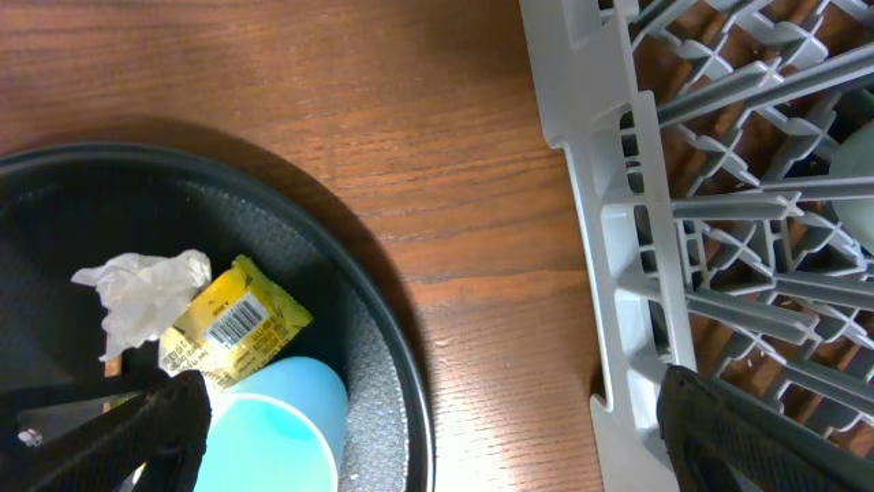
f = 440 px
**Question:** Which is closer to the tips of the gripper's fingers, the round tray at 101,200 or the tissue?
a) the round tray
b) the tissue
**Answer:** b

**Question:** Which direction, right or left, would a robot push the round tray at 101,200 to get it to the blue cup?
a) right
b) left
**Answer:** a

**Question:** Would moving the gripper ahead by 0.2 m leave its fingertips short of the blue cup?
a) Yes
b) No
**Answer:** b

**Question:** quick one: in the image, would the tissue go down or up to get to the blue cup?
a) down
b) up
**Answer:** a

